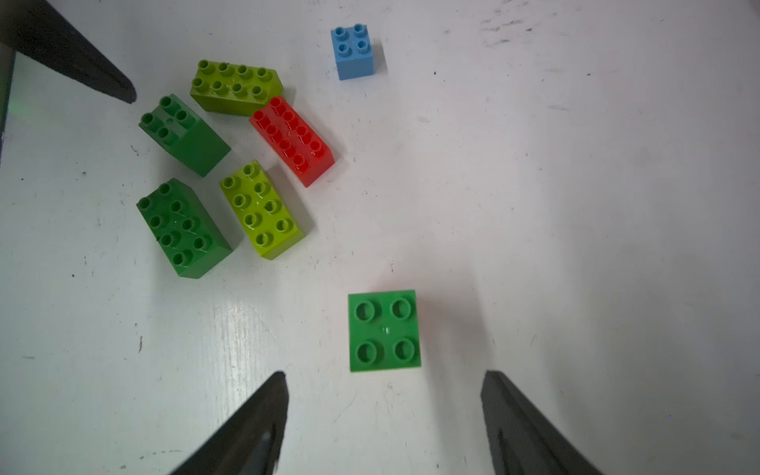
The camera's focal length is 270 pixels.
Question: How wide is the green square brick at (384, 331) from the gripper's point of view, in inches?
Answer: 1.2 in

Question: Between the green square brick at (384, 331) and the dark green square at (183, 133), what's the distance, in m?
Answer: 0.191 m

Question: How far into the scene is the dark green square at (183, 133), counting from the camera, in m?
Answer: 0.188 m

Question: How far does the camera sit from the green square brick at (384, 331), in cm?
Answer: 12.1 cm

